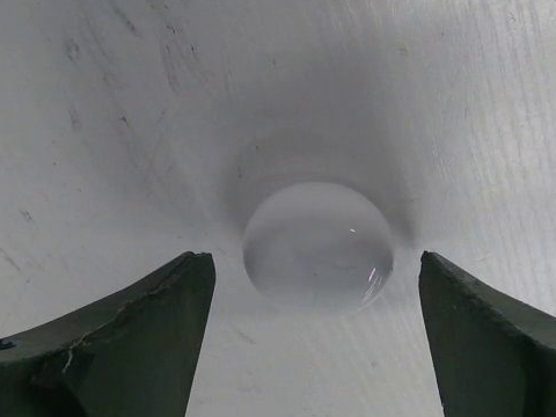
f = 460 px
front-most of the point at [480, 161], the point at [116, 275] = The point at [480, 161].
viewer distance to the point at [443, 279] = 11.5 cm.
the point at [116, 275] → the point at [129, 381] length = 9.6 cm.
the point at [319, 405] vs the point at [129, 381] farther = The point at [319, 405].
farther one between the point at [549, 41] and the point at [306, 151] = The point at [306, 151].
